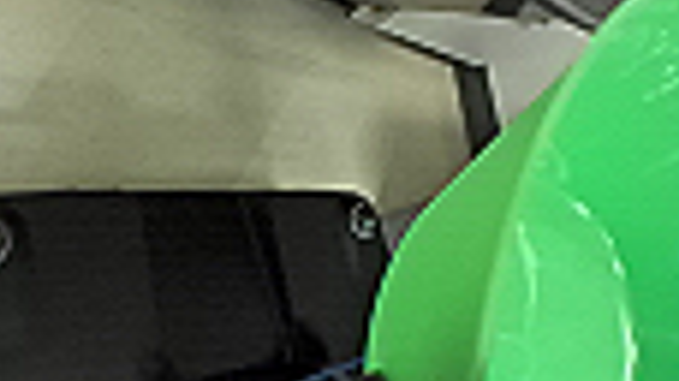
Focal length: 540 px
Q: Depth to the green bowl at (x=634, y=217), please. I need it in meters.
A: 0.203 m
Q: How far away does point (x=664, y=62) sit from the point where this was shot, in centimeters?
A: 17.0 cm
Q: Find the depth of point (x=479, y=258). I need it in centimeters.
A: 12.8 cm
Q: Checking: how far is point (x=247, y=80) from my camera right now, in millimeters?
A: 1164 mm
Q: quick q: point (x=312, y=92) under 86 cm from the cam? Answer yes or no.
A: No
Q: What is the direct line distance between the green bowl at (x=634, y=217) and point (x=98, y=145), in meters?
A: 0.876 m
